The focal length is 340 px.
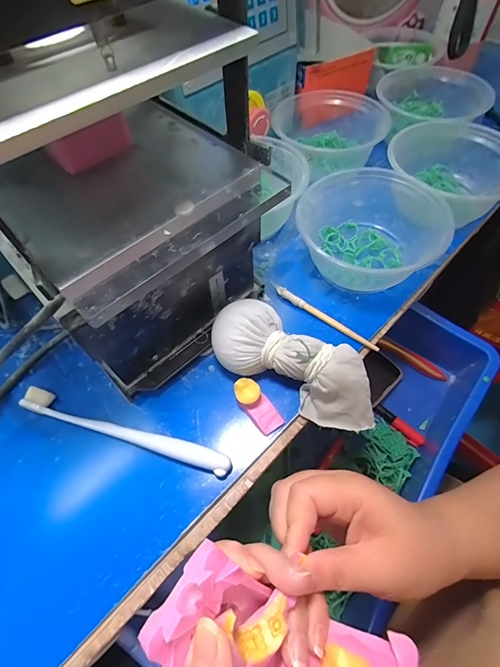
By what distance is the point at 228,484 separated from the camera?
255 mm

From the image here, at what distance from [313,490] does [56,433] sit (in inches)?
8.32

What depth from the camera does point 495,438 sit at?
1083 mm

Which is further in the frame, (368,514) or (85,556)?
(85,556)

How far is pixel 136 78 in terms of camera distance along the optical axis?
0.133 m

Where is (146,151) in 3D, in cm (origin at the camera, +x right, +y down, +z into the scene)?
(-6.7, -11.9, 22.0)

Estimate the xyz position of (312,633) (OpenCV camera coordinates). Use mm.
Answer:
(32, 153, 173)

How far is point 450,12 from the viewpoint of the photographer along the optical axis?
18.48 inches

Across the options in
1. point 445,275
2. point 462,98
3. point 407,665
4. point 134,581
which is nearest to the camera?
point 407,665

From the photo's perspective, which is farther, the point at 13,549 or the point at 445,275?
the point at 445,275

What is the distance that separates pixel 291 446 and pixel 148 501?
7.19 inches

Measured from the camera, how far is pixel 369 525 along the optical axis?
19.7 cm

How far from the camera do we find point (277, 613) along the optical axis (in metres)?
0.167

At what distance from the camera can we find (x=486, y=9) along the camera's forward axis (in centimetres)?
46.6

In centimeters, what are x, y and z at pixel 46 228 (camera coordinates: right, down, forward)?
(-11.1, -5.7, 18.4)

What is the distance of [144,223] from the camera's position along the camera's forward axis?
0.184 m

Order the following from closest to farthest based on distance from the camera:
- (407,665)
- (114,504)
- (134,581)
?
(407,665) → (134,581) → (114,504)

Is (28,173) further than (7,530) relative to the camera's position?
No

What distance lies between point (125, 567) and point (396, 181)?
0.403 m

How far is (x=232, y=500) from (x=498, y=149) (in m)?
0.443

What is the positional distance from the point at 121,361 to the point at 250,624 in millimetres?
180

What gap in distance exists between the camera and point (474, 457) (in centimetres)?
81.6

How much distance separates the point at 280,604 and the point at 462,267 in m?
0.756
